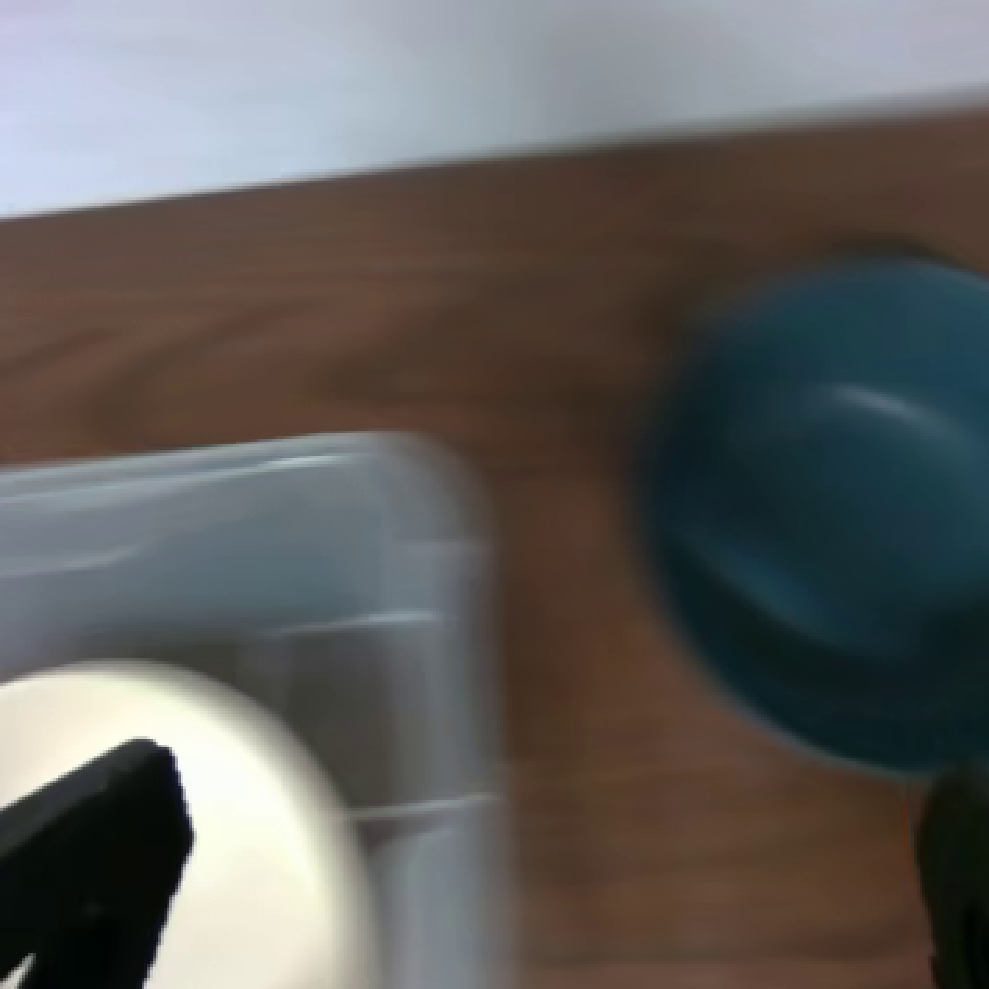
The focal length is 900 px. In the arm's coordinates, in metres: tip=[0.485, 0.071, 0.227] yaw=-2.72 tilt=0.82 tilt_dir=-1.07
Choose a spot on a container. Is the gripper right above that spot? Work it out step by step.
Container: at (265, 565)
Going straight down, the gripper lands at: (597, 850)
Error right in the picture ≈ -0.126 m
Error up in the picture ≈ 0.102 m
Picture right, in the arm's axes = (cos(yaw), sin(yaw)) = (cos(-2.72), sin(-2.72)) = (-0.912, -0.409)
Picture up, in the arm's axes = (-sin(yaw), cos(yaw)) = (0.409, -0.912)
Move = error right × picture right + error up × picture up = -0.126 × (-0.912, -0.409) + 0.102 × (0.409, -0.912) = (0.157, -0.041) m
Goal = tip + move = (0.485, 0.071) + (0.157, -0.041) = (0.642, 0.030) m
Distance to move = √(0.157² + (-0.041)²) = 0.162 m
Lined up (within 0.02 m)? 0.162 ≥ 0.02, so no
